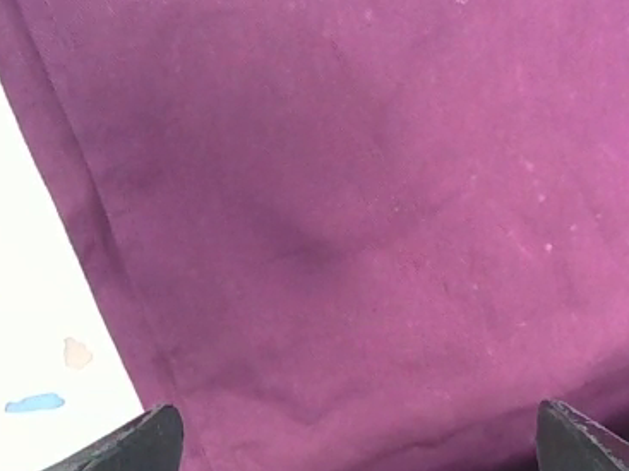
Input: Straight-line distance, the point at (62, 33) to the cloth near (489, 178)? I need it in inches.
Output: 4.7
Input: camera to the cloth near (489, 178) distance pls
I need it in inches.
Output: 7.9
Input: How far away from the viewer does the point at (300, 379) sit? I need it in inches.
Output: 8.2
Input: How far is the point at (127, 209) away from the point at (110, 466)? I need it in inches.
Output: 3.4
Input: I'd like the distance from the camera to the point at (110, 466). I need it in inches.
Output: 4.4
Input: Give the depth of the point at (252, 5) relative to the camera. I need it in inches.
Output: 7.0
